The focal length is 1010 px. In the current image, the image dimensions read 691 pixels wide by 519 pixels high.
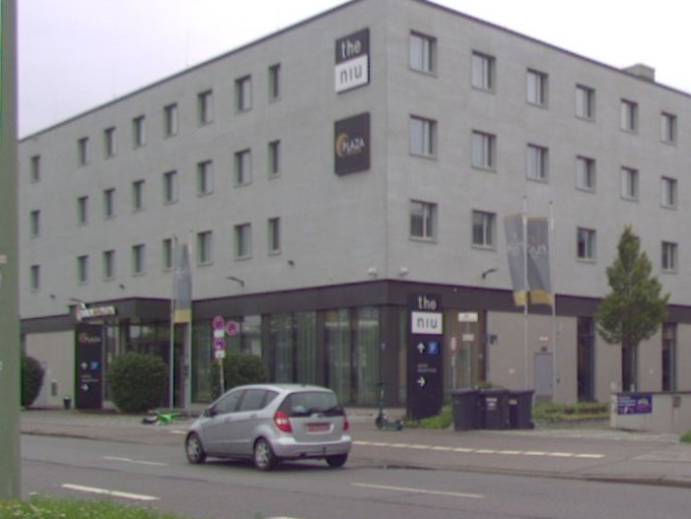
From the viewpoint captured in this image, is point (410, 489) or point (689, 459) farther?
point (689, 459)

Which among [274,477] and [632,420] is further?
[632,420]

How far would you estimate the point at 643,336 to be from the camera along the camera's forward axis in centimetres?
3475

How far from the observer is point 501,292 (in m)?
40.6

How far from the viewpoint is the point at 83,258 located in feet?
191

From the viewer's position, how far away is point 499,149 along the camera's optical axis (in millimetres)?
41342

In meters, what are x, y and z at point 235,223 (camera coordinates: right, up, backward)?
(-4.55, 1.41, -45.79)

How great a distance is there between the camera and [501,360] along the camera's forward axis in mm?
40440

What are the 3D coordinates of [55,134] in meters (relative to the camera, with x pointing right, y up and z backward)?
(-15.88, 6.67, -61.70)

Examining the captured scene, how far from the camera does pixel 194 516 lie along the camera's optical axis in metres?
11.6

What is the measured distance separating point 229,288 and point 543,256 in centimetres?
1688

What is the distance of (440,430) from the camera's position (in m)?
26.4

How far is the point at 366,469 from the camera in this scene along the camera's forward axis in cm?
1891

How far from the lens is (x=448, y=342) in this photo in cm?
3075

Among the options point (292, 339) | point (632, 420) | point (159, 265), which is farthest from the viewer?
point (159, 265)

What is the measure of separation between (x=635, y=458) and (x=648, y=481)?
118 inches

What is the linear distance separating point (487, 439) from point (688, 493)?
9.88 metres

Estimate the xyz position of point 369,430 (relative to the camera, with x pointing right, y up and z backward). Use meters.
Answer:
(0.46, -3.01, -18.44)

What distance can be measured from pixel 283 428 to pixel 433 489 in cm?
433

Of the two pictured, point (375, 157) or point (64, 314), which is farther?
point (64, 314)

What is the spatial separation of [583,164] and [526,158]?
4.02 metres

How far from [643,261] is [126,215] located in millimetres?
28417

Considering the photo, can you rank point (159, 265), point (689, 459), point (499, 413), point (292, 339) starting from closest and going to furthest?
point (689, 459) < point (499, 413) < point (292, 339) < point (159, 265)
